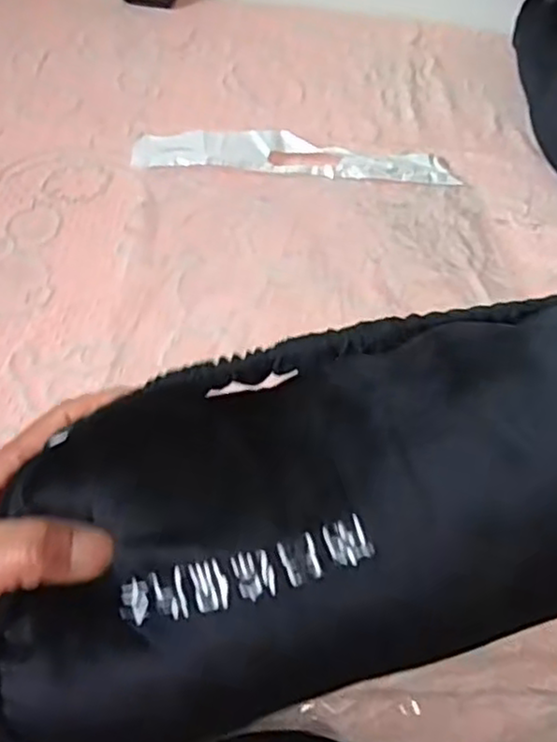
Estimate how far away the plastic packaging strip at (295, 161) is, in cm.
64.8
